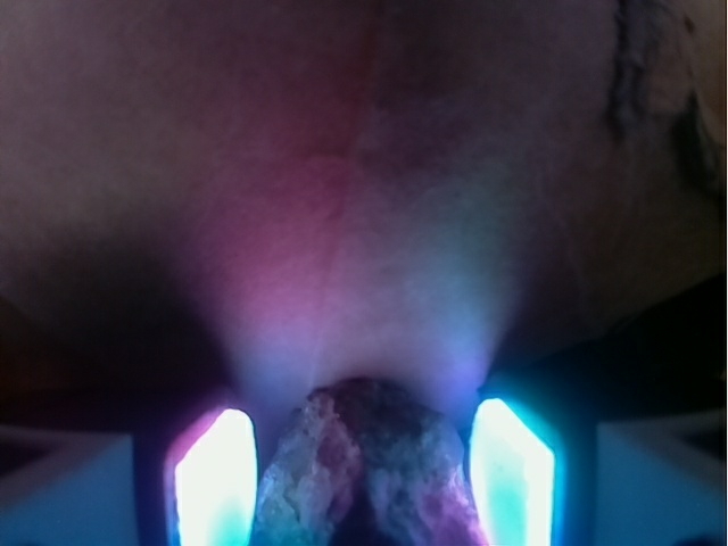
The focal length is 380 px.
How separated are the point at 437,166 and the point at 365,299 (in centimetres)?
2.3

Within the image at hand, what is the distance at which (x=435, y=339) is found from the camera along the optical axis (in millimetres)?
64

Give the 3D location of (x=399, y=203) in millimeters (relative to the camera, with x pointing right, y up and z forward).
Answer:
(7, 10, 50)

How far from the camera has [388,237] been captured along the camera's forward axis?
0.174 feet

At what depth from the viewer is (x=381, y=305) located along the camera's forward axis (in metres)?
0.060

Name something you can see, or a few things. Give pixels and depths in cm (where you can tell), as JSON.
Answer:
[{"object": "paper bag", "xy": [364, 171], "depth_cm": 4.8}, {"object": "rock", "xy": [364, 466]}]

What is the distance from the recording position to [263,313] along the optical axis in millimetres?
60

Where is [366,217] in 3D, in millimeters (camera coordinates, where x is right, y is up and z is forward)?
(3, 8, 51)

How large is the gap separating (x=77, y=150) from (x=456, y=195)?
1.92 inches

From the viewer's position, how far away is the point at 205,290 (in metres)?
0.057

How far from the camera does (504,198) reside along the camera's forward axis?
0.166ft

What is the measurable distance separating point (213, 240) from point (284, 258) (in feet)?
0.034

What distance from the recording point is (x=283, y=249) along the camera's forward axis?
5.4 cm

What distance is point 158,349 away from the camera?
0.064 meters

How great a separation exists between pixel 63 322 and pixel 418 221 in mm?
60
